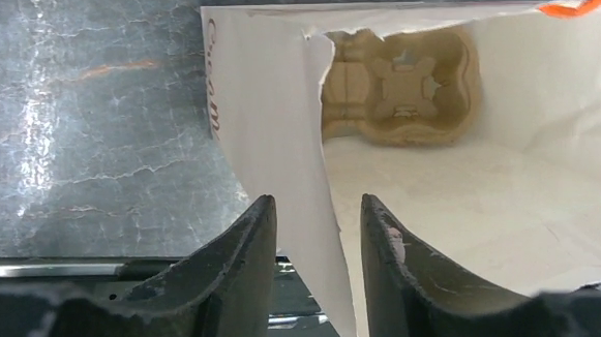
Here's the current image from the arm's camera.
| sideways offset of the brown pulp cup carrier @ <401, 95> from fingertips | right 7.2 centimeters |
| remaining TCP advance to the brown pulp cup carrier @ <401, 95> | 20.1 centimeters |
